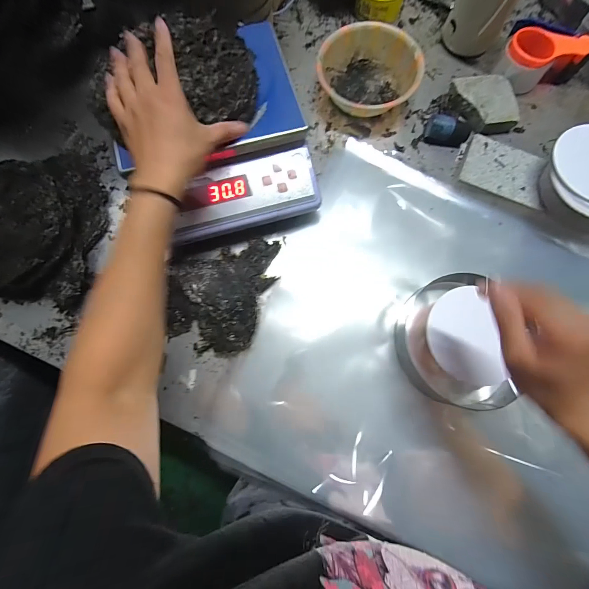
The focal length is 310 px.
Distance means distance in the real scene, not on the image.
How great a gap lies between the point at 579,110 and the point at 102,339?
91.1cm

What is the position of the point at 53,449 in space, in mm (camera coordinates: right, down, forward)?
(-185, 119, 235)

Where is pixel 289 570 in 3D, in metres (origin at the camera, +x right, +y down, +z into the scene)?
(-0.004, 0.203, 0.225)

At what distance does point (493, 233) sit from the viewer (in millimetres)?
533

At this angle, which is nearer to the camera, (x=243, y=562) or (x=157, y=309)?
(x=243, y=562)

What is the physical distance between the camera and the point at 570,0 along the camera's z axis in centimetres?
63.6

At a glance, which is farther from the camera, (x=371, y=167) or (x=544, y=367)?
(x=371, y=167)

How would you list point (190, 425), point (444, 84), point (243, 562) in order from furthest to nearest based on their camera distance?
point (444, 84), point (190, 425), point (243, 562)

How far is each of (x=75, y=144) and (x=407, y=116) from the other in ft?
2.04

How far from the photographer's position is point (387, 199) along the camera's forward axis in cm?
54.2

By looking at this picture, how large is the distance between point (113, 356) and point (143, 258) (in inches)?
3.75

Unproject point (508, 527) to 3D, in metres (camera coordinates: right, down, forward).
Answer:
(0.332, 0.361, 0.475)

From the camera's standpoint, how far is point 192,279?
483 mm

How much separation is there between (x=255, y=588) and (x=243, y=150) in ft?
1.60

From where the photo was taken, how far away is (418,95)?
0.59m

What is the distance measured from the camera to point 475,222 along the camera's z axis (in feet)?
1.74

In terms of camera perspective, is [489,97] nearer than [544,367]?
No

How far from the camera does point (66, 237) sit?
467mm

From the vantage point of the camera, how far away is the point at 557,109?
603 mm

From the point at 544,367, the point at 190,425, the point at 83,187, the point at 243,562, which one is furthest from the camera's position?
the point at 83,187

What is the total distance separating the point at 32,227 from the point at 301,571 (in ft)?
1.83

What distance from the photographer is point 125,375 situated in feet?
0.95

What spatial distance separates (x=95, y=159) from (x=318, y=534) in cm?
66.6
